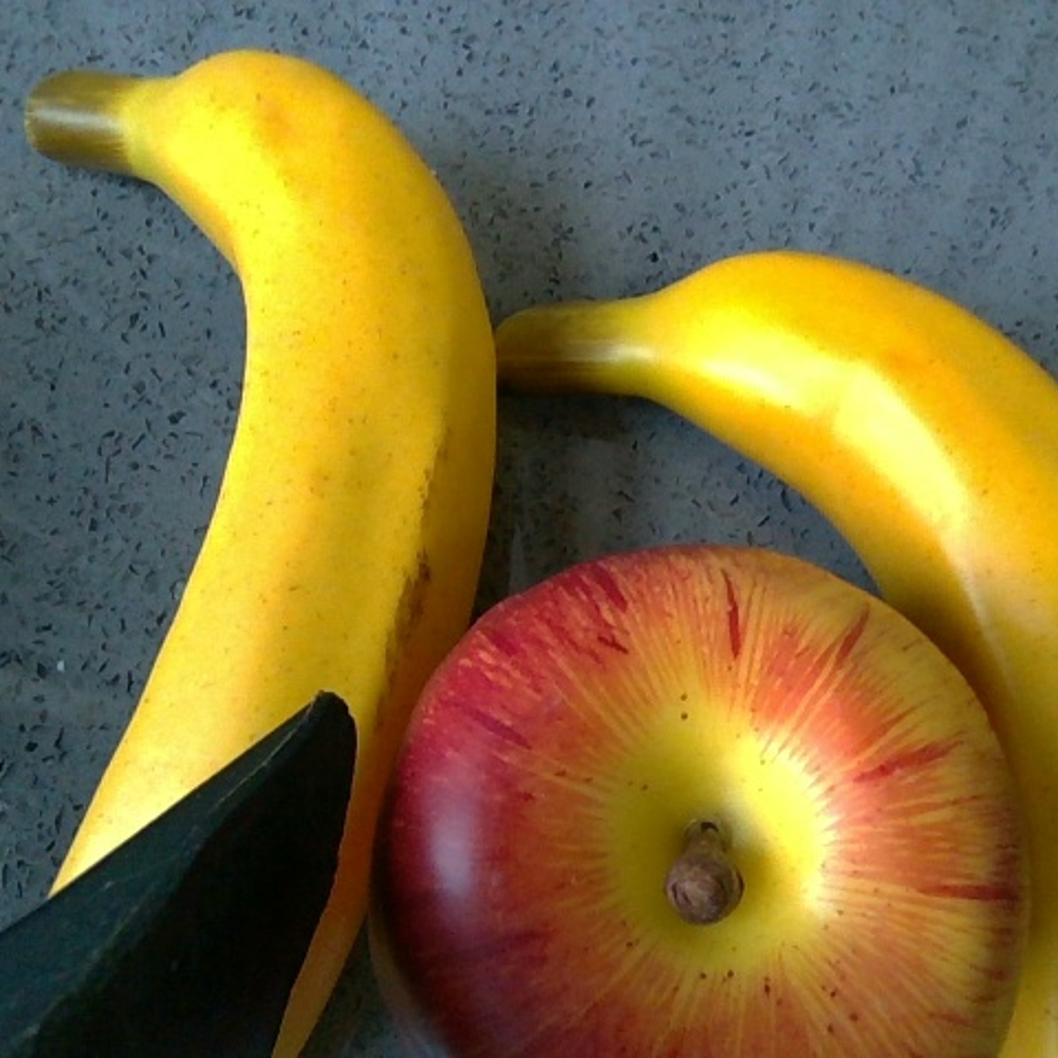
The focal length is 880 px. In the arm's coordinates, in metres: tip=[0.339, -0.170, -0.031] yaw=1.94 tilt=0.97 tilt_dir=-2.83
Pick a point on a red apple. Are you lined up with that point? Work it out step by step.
Red apple: at (699, 814)
Spot straight below the gripper: (700, 726)
Gap right in the image ≈ -0.002 m
Gap up in the image ≈ -0.011 m
Image right, in the arm's axes = (cos(yaw), sin(yaw)) = (cos(1.94), sin(1.94)) = (-0.361, 0.933)
Image up, in the arm's axes = (-sin(yaw), cos(yaw)) = (-0.933, -0.361)
Move = gap right * image right + gap up * image up = -0.002 * (-0.361, 0.933) + (-0.011) * (-0.933, -0.361) = (0.011, 0.002) m
Target = tip + move = (0.339, -0.170) + (0.011, 0.002) = (0.350, -0.168) m
Distance to move = sqrt(0.011^2 + 0.002^2) = 0.011 m
Lined up (within 0.02 m)? 0.011 < 0.02, so yes
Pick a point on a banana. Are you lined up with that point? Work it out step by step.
Banana: at (988, 508)
Spot straight below the gripper: (700, 726)
Gap right in the image ≈ 0.044 m
Gap up in the image ≈ 0.034 m
Image right, in the arm's axes = (cos(yaw), sin(yaw)) = (cos(1.94), sin(1.94)) = (-0.361, 0.933)
Image up, in the arm's axes = (-sin(yaw), cos(yaw)) = (-0.933, -0.361)
Move = gap right * image right + gap up * image up = 0.044 * (-0.361, 0.933) + 0.034 * (-0.933, -0.361) = (-0.048, 0.029) m
Target = tip + move = (0.339, -0.170) + (-0.048, 0.029) = (0.291, -0.141) m
Distance to move = sqrt((-0.048)^2 + 0.029^2) = 0.056 m
Lined up (within 0.02 m)? 0.056 >= 0.02, so no
